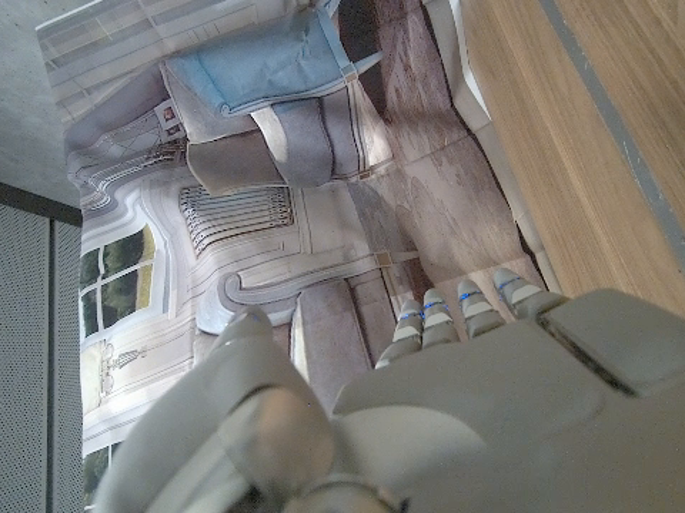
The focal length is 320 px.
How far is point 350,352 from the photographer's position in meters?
0.432

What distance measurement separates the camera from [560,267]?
41.9cm

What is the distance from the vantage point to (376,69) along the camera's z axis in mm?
586

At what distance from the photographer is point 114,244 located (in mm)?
699

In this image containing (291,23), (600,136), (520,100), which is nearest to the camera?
(600,136)

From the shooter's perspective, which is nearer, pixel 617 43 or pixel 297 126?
pixel 617 43

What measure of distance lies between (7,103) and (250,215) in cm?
98.1

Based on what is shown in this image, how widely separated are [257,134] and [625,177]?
0.626 meters

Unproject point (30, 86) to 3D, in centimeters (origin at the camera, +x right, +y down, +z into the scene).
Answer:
(-83.8, -42.4, 100.0)

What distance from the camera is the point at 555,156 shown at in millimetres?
343

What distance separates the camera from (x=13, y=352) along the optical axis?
3.828ft

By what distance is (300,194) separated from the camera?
1.930 ft

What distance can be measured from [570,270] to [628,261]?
134mm

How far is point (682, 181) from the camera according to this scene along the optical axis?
0.592 feet

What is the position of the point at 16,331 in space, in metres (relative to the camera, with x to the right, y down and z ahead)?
(-1.075, 0.235, 1.194)

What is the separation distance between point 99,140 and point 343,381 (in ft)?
2.441

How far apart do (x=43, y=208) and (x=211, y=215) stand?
1257 mm

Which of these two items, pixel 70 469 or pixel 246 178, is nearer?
pixel 246 178

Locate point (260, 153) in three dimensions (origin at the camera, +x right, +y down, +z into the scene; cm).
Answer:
(-16.0, -19.0, 67.3)

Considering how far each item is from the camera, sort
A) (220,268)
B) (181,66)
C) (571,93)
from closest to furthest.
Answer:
(571,93)
(220,268)
(181,66)

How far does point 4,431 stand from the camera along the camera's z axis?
3.516 ft

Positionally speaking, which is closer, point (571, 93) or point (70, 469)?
point (571, 93)

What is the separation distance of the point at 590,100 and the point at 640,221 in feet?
0.341
